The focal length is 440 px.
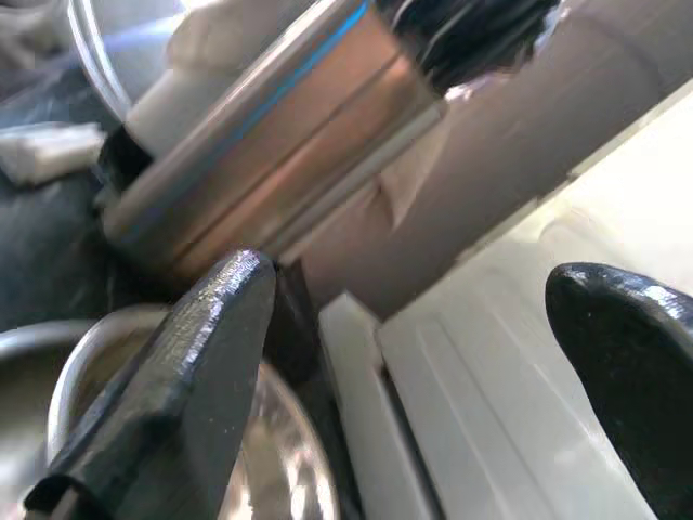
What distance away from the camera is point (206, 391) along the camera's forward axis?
0.061m

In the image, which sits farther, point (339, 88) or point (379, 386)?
point (379, 386)

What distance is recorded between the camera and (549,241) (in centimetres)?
45.5

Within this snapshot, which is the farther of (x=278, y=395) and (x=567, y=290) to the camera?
(x=278, y=395)

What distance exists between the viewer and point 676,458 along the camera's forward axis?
0.066 meters

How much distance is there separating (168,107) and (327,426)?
312 mm

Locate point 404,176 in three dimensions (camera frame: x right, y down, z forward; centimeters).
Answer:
(5.4, -8.0, 46.3)

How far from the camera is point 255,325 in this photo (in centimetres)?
8.4

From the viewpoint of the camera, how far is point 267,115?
277 mm

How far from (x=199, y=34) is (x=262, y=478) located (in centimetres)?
31.7

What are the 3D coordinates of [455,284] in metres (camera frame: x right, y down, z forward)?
(0.115, 0.037, 0.496)

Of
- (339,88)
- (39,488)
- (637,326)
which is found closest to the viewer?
(39,488)

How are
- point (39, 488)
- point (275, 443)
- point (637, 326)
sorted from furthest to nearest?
point (275, 443) > point (637, 326) > point (39, 488)

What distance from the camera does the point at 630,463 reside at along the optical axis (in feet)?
0.244

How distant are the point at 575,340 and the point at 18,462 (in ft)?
0.613

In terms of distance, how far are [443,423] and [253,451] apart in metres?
0.230

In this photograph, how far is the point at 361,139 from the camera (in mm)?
292

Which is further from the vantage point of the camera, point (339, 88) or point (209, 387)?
point (339, 88)

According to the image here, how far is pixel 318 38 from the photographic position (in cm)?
26.2

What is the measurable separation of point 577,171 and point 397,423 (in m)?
0.349

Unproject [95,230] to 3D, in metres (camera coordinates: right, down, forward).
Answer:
(-0.186, -0.015, 0.308)

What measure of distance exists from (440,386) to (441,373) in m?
0.014

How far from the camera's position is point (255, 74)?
0.276m
